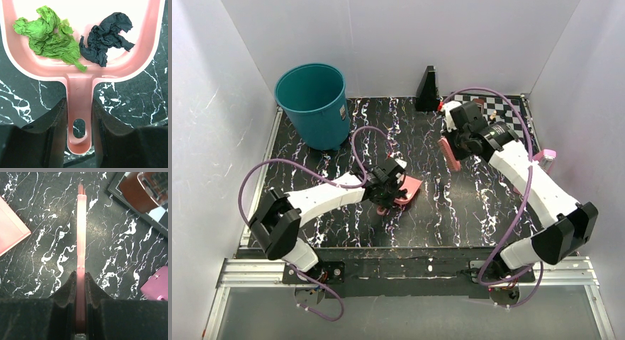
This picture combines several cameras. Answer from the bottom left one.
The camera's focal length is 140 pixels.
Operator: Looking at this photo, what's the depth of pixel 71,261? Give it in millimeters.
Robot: Around 363 mm.
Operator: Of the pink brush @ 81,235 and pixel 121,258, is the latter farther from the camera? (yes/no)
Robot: Yes
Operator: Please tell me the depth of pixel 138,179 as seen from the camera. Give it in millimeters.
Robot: Its depth is about 262 mm.
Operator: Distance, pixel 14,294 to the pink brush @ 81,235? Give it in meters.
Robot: Straight line: 0.305 m.
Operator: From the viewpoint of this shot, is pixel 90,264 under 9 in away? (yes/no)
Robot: No
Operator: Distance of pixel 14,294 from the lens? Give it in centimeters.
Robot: Its depth is about 35.6 cm.
